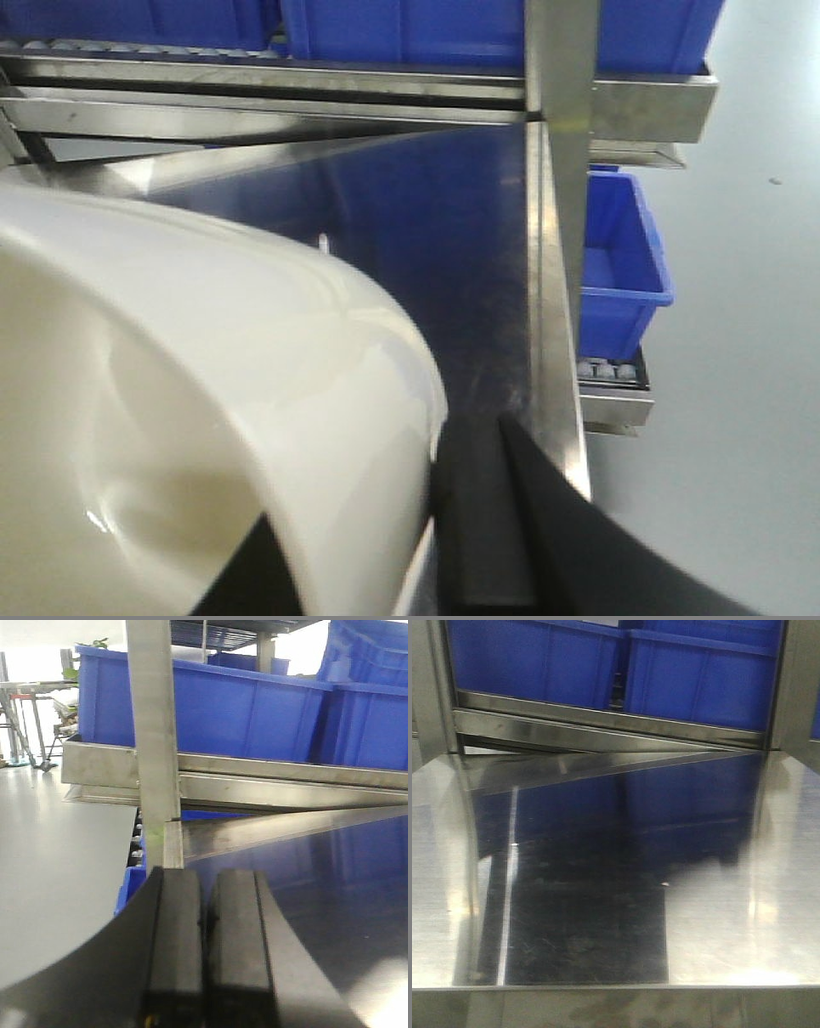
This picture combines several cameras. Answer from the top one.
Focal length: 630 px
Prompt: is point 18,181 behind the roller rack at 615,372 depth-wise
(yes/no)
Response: no

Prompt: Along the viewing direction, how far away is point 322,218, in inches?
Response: 21.3 inches

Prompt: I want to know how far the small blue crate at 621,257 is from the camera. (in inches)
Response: 48.4 inches

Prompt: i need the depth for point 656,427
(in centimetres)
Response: 122.4 centimetres

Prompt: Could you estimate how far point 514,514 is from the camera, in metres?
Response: 0.088 metres

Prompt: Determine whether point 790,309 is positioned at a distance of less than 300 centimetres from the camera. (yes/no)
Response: yes

